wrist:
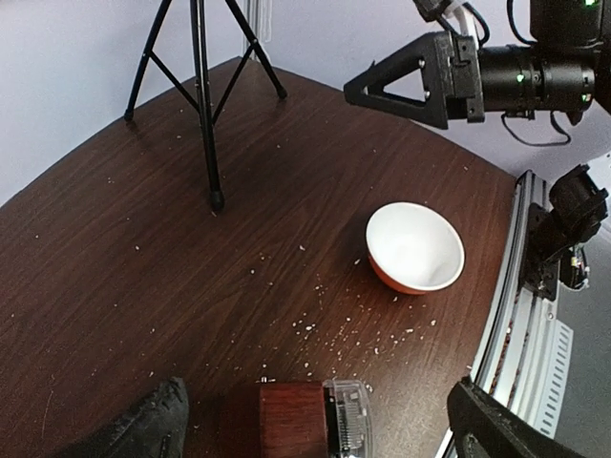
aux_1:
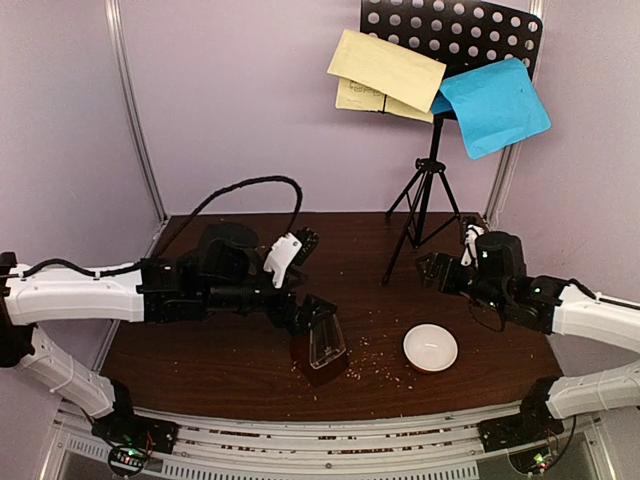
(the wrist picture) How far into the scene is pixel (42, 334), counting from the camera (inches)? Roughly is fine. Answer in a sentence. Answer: The camera's distance to pixel (42, 334) comes out to 11 inches.
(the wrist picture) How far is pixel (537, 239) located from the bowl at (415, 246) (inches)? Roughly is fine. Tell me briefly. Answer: Straight-line distance, pixel (537, 239) to the bowl at (415, 246): 9 inches.
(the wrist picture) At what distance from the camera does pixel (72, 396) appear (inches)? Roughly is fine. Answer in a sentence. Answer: In camera coordinates, pixel (72, 396) has a depth of 10 inches.
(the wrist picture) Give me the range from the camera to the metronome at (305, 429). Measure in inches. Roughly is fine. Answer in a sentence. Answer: The metronome at (305, 429) is at a depth of 4 inches.
